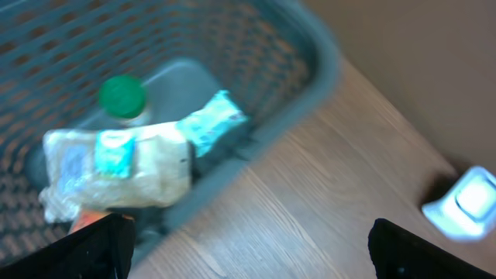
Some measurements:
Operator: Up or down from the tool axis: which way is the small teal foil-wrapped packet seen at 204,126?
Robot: Down.
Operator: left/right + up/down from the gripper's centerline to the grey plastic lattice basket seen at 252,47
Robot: 5 mm to the right / 32 mm up.
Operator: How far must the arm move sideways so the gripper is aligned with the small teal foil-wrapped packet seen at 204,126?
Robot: 80 mm to the left.
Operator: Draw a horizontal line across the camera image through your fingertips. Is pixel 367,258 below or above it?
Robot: Below.
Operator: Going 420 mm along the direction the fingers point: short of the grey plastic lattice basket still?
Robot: No.
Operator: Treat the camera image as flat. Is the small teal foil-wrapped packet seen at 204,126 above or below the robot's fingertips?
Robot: Above.
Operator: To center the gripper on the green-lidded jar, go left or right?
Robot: Left.
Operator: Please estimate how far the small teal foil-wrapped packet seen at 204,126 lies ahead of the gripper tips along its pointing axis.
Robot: ~346 mm.
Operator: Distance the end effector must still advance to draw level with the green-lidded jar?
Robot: ~307 mm.
